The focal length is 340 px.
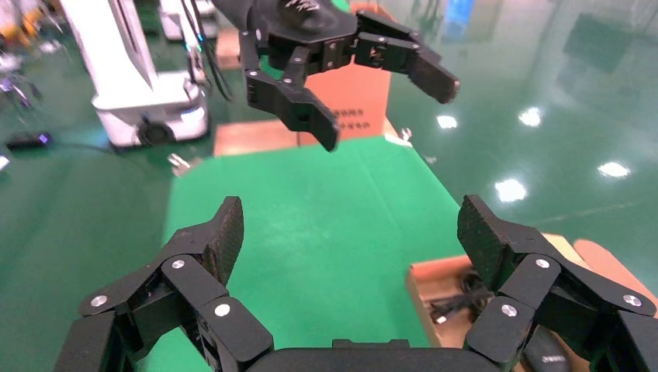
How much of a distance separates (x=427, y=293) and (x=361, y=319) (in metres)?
0.116

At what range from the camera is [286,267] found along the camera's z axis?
0.602m

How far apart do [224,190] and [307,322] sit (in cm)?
37.6

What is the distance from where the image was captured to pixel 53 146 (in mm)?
2123

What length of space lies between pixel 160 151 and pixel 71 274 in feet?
2.970

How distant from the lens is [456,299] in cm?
52.2

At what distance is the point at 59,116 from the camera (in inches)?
95.16

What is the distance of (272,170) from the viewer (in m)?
0.818

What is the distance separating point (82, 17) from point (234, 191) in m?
1.573

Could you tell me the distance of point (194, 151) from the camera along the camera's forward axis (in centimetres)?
210.2

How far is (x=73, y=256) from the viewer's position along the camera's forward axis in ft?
4.897

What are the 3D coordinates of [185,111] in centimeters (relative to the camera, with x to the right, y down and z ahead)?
(-89.4, -47.6, 206.4)

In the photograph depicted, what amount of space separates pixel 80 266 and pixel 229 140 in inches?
38.33

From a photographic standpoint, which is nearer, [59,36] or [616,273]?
[616,273]

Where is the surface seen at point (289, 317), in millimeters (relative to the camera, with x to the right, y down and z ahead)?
(-65, 200, 528)

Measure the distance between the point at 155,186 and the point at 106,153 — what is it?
52.1 centimetres

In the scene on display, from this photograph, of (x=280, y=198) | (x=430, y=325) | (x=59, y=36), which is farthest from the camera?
(x=59, y=36)

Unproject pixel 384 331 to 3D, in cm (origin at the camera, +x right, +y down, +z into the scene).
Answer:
(8.0, 21.4, 50.9)

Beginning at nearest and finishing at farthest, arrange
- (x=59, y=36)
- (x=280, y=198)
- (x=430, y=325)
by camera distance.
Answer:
(x=430, y=325)
(x=280, y=198)
(x=59, y=36)

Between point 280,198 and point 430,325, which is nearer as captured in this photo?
point 430,325

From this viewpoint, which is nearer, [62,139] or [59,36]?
[62,139]

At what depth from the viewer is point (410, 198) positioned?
750mm

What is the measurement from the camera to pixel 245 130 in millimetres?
2108
